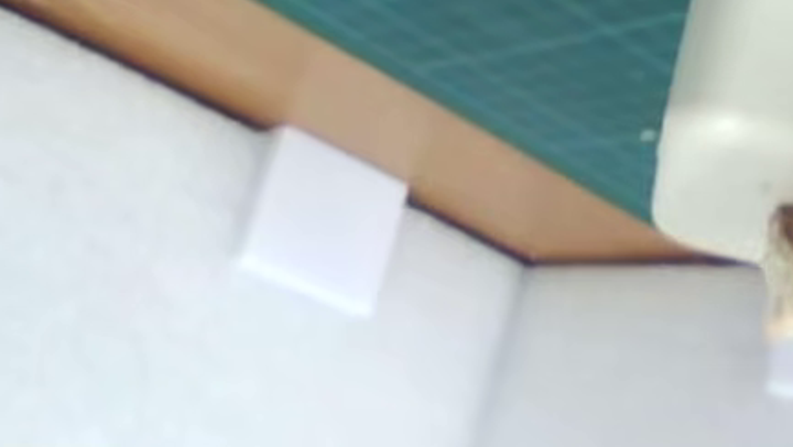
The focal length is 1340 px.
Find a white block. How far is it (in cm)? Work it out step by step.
Pixel: (325, 209)
Edge pixels: (254, 199), (392, 243)
Apparent size = √((392 − 254)² + (243 − 199)²) = 145 px
Real size ≈ 7.1 cm
Distance = focal length × real size ÷ apparent size = 1340 × 7.1 ÷ 145 = 65.6 cm
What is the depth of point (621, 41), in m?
0.443
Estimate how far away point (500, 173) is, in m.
0.605
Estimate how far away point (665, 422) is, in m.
0.606
